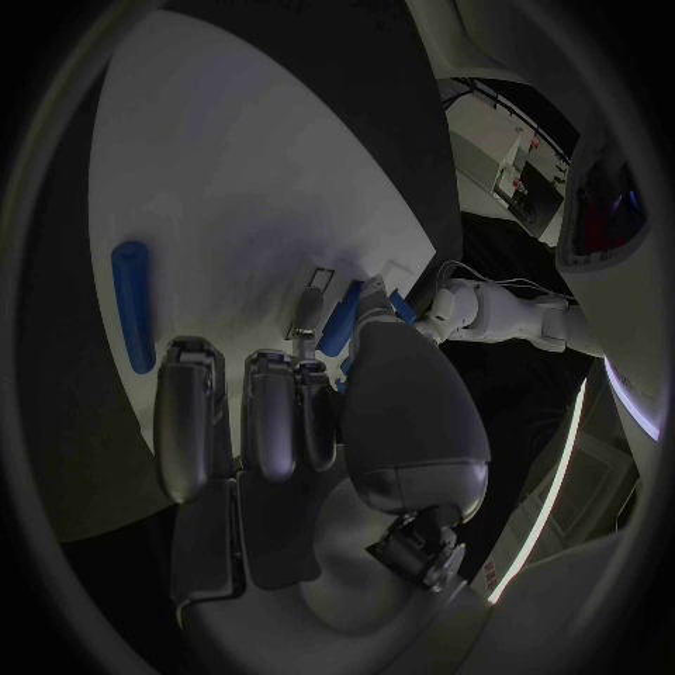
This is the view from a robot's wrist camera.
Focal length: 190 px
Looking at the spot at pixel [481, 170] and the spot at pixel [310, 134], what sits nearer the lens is the spot at pixel [310, 134].
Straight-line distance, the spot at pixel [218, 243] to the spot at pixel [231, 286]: 24 mm.
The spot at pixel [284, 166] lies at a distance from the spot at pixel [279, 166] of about 3 mm.
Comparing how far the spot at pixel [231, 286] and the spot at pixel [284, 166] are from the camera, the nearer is the spot at pixel [284, 166].
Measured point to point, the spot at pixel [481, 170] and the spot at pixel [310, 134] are 1552 mm apart.
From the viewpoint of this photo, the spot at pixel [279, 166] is 74 mm away.
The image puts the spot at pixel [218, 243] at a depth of 78 mm.
